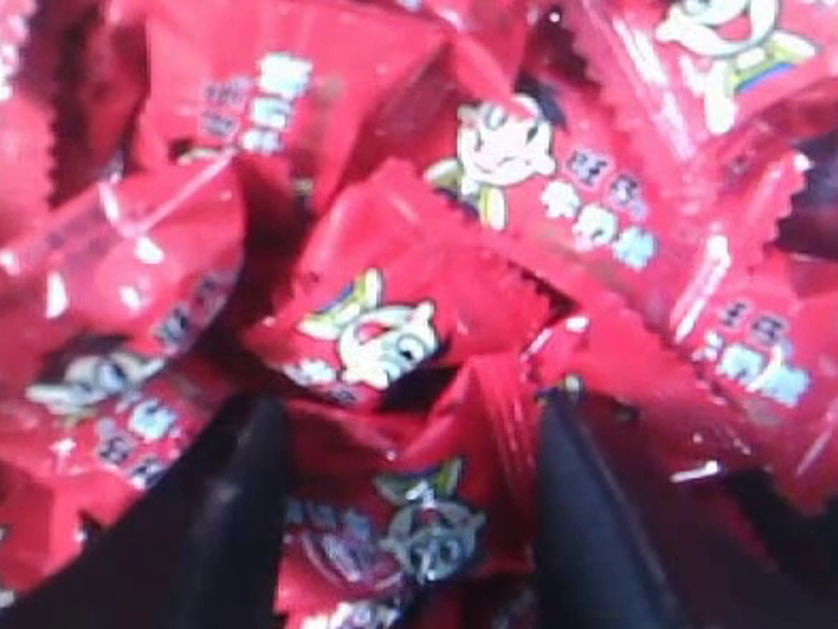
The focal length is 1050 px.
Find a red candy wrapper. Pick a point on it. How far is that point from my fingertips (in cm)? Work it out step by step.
Where the fingertips would meet: pixel (415, 467), depth: about 12.0 cm
Red candy wrapper: pixel (113, 285), depth: about 10.3 cm
Ahead = object depth - fingertip depth = 10.3 - 12.0 = -1.7 cm
Right of the fingertips: about -3.0 cm
Down from the fingertips: about -2.2 cm
Straight-line distance = sqrt(ahead^2 + right^2 + down^2) = sqrt((-1.7)^2 + (-3.0)^2 + (-2.2)^2) = 4.1 cm
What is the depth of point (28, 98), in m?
0.104
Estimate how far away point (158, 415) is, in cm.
11.8
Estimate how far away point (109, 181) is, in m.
0.105
